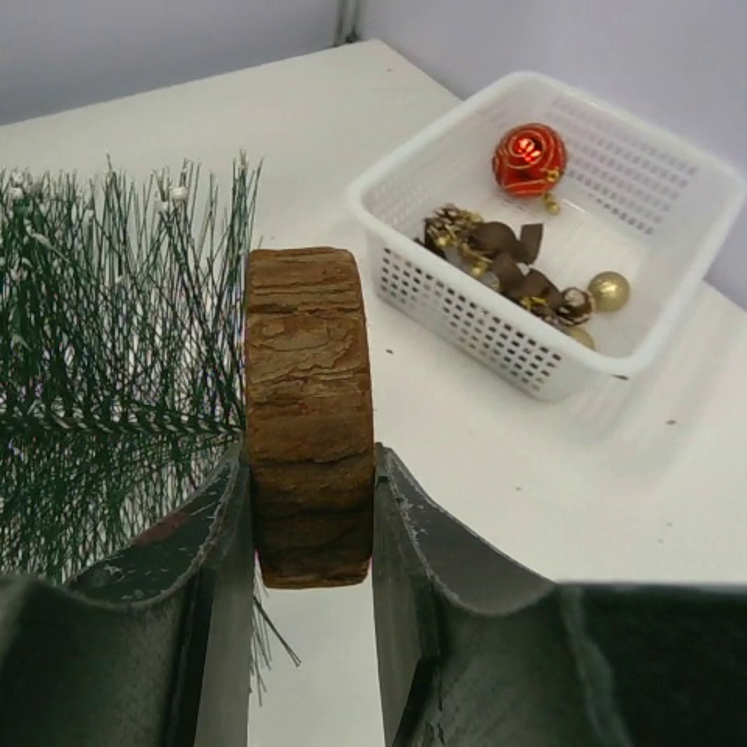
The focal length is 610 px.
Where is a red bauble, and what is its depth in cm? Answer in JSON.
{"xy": [531, 156], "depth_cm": 63.0}
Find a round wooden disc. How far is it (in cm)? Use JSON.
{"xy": [310, 419], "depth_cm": 12.4}
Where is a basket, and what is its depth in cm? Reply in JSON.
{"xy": [649, 203], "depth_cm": 64.7}
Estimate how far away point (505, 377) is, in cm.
52.6
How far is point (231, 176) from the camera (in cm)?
64.1
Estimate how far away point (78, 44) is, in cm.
69.7
